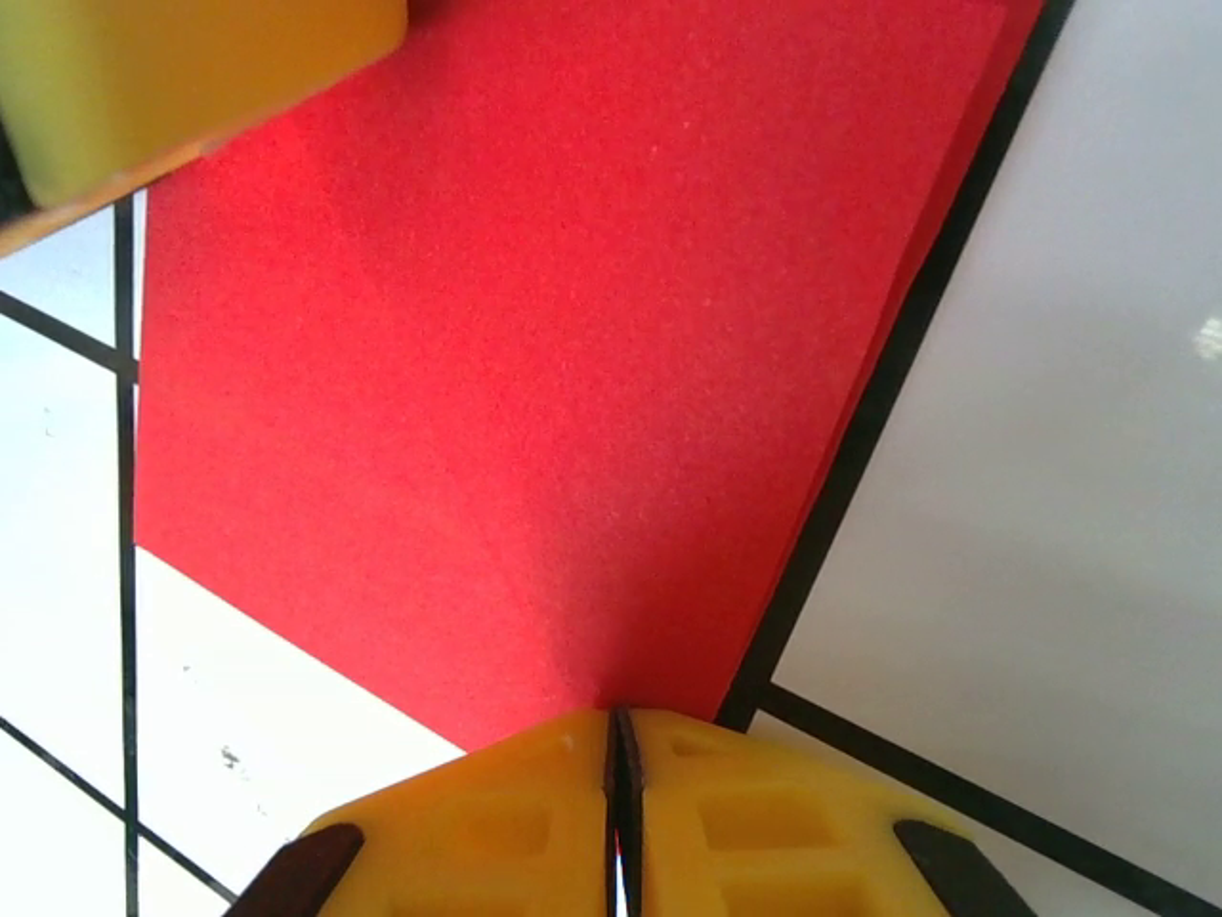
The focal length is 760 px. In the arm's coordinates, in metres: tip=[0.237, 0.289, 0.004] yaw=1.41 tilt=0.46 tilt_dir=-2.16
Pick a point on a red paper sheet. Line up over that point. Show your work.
Red paper sheet: pixel (516, 325)
Going straight down, the gripper lands at: (627, 745)
Offset right in the picture: about -0.011 m
Offset up in the picture: about 0.051 m
Picture right, in the arm's axes = (cos(yaw), sin(yaw)) = (cos(1.41), sin(1.41)) = (0.160, 0.987)
Picture up, in the arm's axes = (-sin(yaw), cos(yaw)) = (-0.987, 0.160)
Move = offset right * picture right + offset up * picture up = -0.011 * (0.160, 0.987) + 0.051 * (-0.987, 0.160) = (-0.052, -0.003) m
Target = tip + move = (0.237, 0.289) + (-0.052, -0.003) = (0.185, 0.286) m
Distance to move = sqrt((-0.052)^2 + (-0.003)^2) = 0.052 m
Lined up to begin with (within 0.02 m)? 0.052 >= 0.02, so no
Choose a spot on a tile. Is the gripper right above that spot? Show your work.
Tile: pixel (62, 696)
Going straight down, the gripper lands at: (627, 745)
Offset right in the picture: about -0.124 m
Offset up in the picture: about -0.024 m, ignoring height (the point only appears above the landing spot because of the viewpoint)
Picture right, in the arm's axes = (cos(yaw), sin(yaw)) = (cos(1.41), sin(1.41)) = (0.160, 0.987)
Picture up, in the arm's axes = (-sin(yaw), cos(yaw)) = (-0.987, 0.160)
Move = offset right * picture right + offset up * picture up = -0.124 * (0.160, 0.987) + (-0.024) * (-0.987, 0.160) = (0.004, -0.126) m
Target = tip + move = (0.237, 0.289) + (0.004, -0.126) = (0.241, 0.163) m
Distance to move = sqrt(0.004^2 + (-0.126)^2) = 0.126 m
Lined up (within 0.02 m)? 0.126 >= 0.02, so no
